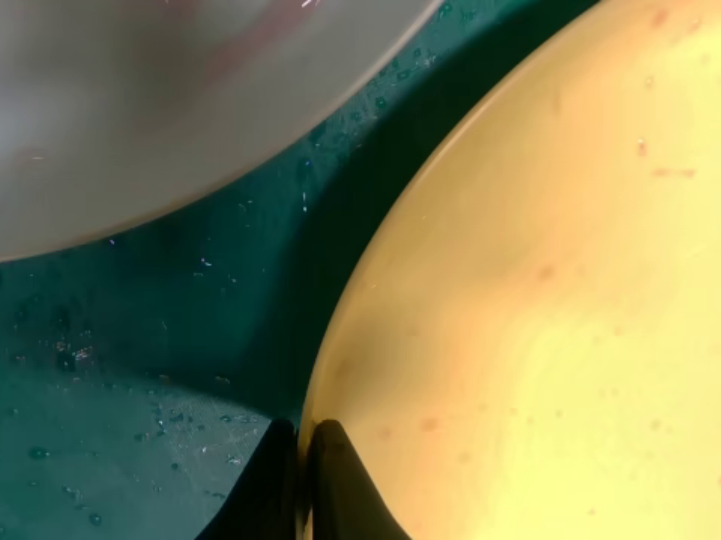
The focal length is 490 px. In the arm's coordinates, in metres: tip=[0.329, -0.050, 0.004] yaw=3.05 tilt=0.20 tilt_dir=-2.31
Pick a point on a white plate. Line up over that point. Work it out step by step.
White plate: pixel (36, 119)
Where the gripper would land: (295, 421)
Gap right in the picture ≈ -0.042 m
Gap up in the picture ≈ 0.060 m
Picture right, in the arm's axes = (cos(yaw), sin(yaw)) = (cos(3.05), sin(3.05)) = (-0.996, 0.091)
Picture up, in the arm's axes = (-sin(yaw), cos(yaw)) = (-0.091, -0.996)
Move = gap right × picture right + gap up × picture up = -0.042 × (-0.996, 0.091) + 0.060 × (-0.091, -0.996) = (0.036, -0.064) m
Target = tip + move = (0.329, -0.050) + (0.036, -0.064) = (0.365, -0.114) m
Distance to move = √(0.036² + (-0.064)²) = 0.073 m
Lined up before moving (within 0.02 m)? 0.073 ≥ 0.02, so no
